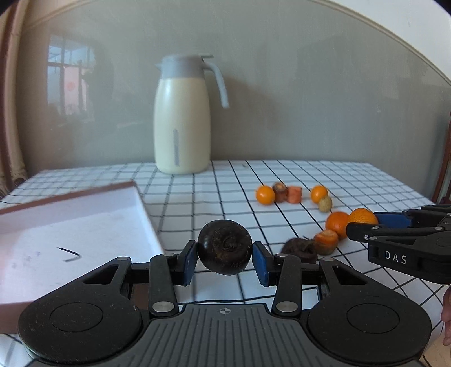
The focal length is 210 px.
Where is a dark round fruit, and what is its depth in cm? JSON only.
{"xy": [224, 242], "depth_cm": 13.8}
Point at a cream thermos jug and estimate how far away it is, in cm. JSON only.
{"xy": [182, 129], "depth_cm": 42.5}
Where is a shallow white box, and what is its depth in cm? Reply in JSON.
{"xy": [53, 240], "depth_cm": 22.8}
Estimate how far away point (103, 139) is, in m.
0.528
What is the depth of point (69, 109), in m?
0.469
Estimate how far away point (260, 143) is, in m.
0.597
